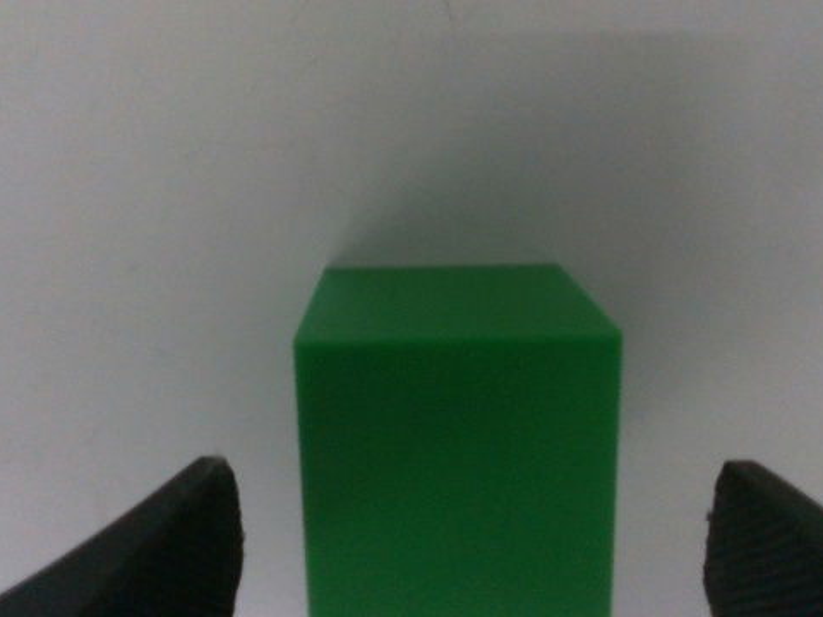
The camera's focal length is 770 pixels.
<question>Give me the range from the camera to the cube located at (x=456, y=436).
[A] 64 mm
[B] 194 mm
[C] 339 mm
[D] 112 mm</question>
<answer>D</answer>
